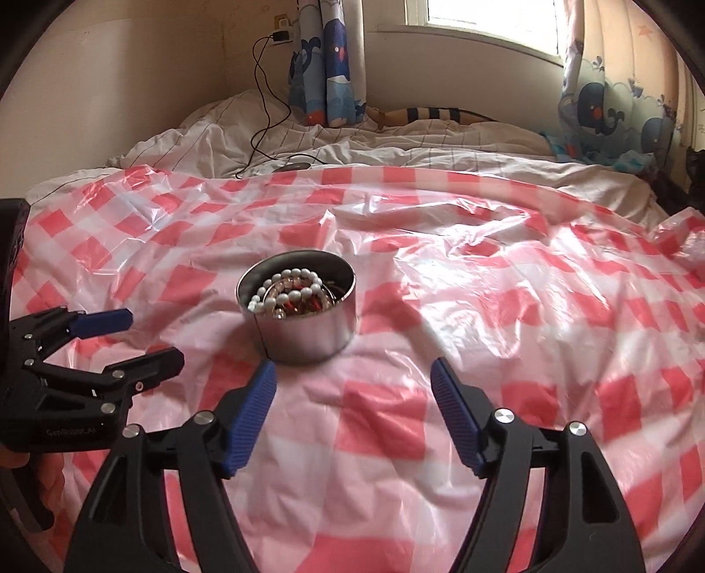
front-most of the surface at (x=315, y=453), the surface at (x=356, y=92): surface at (x=315, y=453)
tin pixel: (x=309, y=340)
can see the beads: Yes.
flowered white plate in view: No.
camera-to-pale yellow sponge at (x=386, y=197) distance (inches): Not in view.
